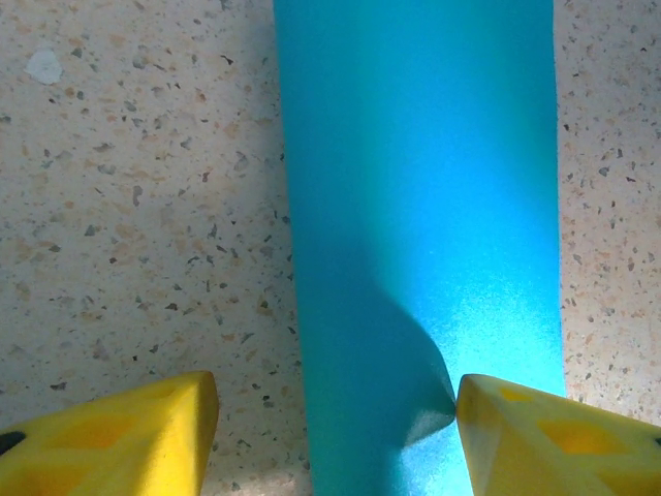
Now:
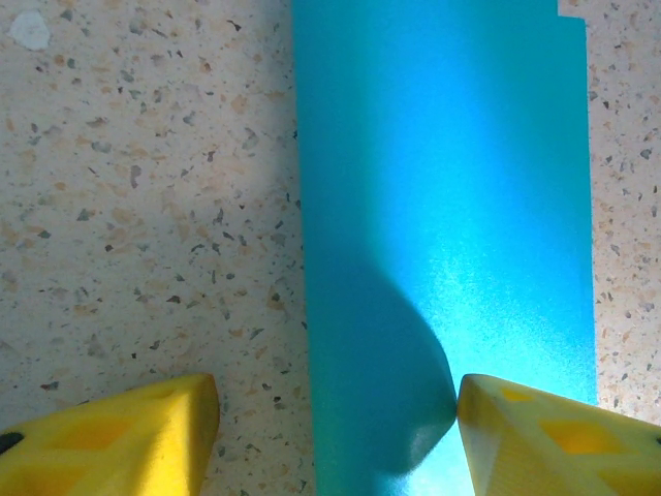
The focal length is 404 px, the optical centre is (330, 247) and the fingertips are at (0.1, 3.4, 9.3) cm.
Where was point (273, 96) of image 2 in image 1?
[262, 123]
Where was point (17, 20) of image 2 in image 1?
[32, 57]
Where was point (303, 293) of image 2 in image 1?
[290, 300]
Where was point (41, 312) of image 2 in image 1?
[51, 319]
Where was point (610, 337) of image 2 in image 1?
[574, 339]
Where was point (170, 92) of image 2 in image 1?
[169, 120]
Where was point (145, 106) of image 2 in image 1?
[146, 133]
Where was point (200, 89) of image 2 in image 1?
[196, 117]
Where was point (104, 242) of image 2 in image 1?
[109, 255]
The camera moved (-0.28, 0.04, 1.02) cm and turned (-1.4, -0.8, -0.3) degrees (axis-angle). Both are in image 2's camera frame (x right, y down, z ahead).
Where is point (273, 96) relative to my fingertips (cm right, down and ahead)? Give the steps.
Same point in image 1: (262, 123)
Lens distortion: small
Without the rotation = (262, 123) rotated by (1.4, 0.8, 0.3) degrees = (268, 112)
Disparity in y = 112 - 96 = 16 px
Pixels from centre = 112 - 247 = -135 px
Depth = (focal length · move down - pixels from centre · move ahead) / disparity = (404 · 0.04 - (-135) · 1.02) / 16 = (16.16 - (-137.7)) / 16 = 153.86 / 16 = 9.6 cm
Right of the camera = (x - centre x) · depth / focal length = (273 - 330) · 9.6 / 404 = -1.4 cm
Down from the camera = (y - centre y) · depth / focal length = (96 - 247) · 9.6 / 404 = -3.6 cm
From the fingertips = (right, down, depth) - fingertips = (-1.4, -3.6, 9.6) - (0.1, 3.4, 9.3) = (-1.5, -7.0, 0.3) cm
Is that point where the fingertips would close? no
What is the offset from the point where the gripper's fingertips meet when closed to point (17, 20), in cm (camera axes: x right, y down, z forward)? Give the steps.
Same point in image 1: (32, 57)
Lens distortion: small
Without the rotation = (32, 57) rotated by (1.4, 0.8, 0.3) degrees = (38, 45)
Disparity in y = 45 - 20 = 25 px
Pixels from centre = 45 - 247 = -202 px
Depth = (focal length · move down - pixels from centre · move ahead) / disparity = (404 · 0.04 - (-202) · 1.02) / 25 = (16.16 - (-206.04)) / 25 = 222.2 / 25 = 8.9 cm
Right of the camera ≈ -7.0 cm
Down from the camera ≈ -5.1 cm
From the fingertips = (right, down, depth) - fingertips = (-7.0, -5.1, 8.9) - (0.1, 3.4, 9.3) = (-7.1, -8.5, -0.4) cm
Is that point where the fingertips would close? no
